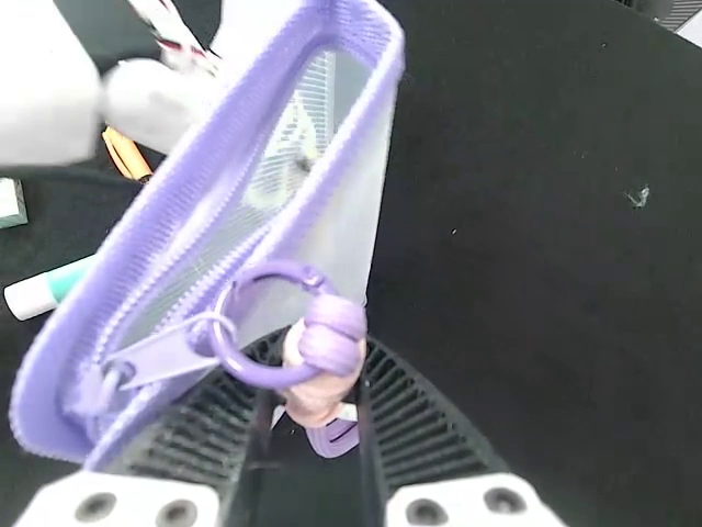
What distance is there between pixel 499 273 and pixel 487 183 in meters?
0.070

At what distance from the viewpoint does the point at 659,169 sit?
408 mm

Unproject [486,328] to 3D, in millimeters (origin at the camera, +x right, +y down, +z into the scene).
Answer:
(87, 45, 342)

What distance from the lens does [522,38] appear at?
16.36 inches

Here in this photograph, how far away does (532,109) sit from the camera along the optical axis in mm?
399

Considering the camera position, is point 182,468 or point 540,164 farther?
point 540,164

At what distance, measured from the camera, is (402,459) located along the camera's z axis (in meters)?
0.092

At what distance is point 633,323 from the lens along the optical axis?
1.201 feet

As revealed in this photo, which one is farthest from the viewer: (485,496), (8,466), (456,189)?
(456,189)

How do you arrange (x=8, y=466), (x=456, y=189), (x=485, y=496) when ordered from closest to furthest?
(x=485, y=496) → (x=8, y=466) → (x=456, y=189)

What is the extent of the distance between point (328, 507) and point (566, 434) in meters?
0.165

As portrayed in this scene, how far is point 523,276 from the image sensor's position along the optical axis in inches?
14.13

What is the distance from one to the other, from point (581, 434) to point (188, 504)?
1.059 ft

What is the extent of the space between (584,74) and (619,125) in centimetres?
5.3

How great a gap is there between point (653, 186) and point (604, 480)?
23.1 cm

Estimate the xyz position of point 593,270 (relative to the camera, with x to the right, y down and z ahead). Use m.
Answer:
(0.174, 0.005, 0.371)

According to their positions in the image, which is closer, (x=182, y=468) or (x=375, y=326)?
(x=182, y=468)

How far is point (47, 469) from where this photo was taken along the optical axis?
264mm

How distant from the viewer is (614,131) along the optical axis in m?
0.410

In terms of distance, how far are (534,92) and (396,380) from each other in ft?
1.181

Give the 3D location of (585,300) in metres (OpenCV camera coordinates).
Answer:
(0.164, 0.027, 0.364)

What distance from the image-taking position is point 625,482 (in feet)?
1.091

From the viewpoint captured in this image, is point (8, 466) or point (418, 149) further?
point (418, 149)
